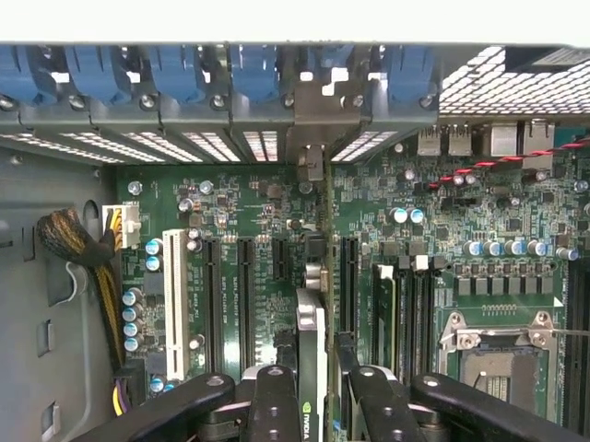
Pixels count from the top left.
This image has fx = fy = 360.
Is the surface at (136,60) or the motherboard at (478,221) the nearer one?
the surface at (136,60)
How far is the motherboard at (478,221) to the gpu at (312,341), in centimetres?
~13.8 cm
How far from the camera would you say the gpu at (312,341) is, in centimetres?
~14.8 cm
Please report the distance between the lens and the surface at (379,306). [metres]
~0.213 m
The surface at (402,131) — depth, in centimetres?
~12.2 cm
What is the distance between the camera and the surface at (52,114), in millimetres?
~104 mm
